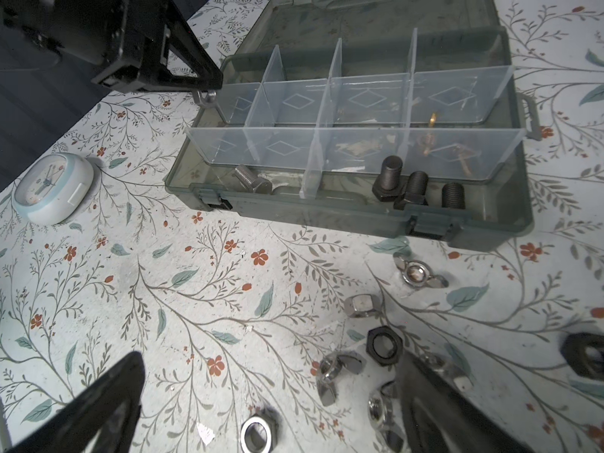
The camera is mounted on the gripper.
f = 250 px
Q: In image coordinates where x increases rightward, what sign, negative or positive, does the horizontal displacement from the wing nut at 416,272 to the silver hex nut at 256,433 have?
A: negative
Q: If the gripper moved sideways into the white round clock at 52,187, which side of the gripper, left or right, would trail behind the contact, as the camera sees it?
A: right
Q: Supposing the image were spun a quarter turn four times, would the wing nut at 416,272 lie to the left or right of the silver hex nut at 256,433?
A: right
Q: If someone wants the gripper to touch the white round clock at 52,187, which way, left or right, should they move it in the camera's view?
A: left
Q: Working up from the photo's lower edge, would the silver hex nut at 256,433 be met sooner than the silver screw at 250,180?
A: yes
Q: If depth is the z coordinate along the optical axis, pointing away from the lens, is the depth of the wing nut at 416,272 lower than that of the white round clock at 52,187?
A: yes
